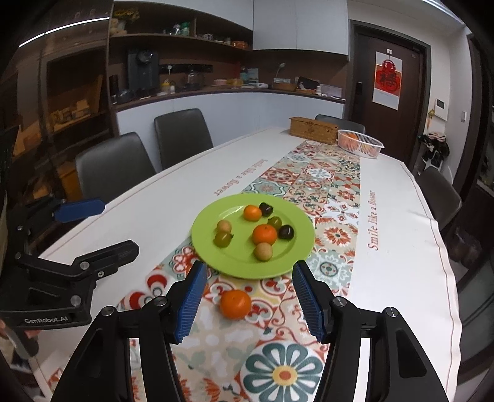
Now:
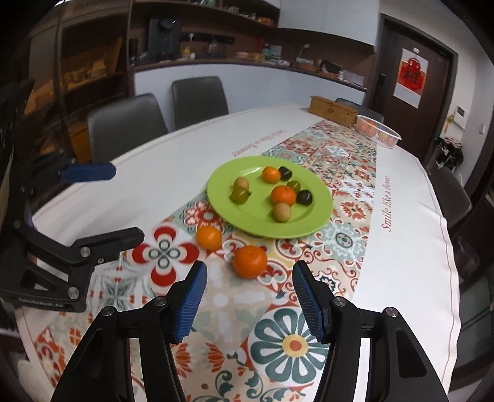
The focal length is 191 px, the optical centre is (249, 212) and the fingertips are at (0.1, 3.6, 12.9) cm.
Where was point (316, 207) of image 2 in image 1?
[298, 240]
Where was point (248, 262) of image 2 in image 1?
[233, 305]
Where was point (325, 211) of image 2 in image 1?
[307, 243]
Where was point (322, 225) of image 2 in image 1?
[305, 258]
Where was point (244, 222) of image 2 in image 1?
[229, 266]
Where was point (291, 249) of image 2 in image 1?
[275, 286]
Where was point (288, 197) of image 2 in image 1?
[269, 236]
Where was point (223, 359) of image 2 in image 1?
[220, 391]
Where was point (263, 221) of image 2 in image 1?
[246, 263]
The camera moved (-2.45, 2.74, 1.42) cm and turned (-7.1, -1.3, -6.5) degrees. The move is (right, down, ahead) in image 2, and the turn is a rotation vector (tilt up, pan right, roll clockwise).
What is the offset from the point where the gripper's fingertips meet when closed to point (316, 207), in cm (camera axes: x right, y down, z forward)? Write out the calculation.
In image 1: (298, 240)
Lens distortion: too large to triangulate
Depth by eye ~ 30.9 cm
Right of the camera ~ 11.3 cm
Down from the camera ~ -0.9 cm
Offset = (right, down, depth) - fingertips = (11.3, -0.9, 30.9) - (0.1, 3.6, 12.9) = (11.2, -4.5, 18.0) cm
Between the fingers? no
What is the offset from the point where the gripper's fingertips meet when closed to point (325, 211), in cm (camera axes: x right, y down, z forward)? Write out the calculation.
In image 1: (307, 243)
Lens distortion: too large to triangulate
Depth by eye ~ 29.5 cm
Right of the camera ~ 12.3 cm
Down from the camera ~ -0.2 cm
Offset = (right, down, depth) - fingertips = (12.3, -0.2, 29.5) - (0.1, 3.6, 12.9) = (12.2, -3.8, 16.6) cm
Between the fingers? no
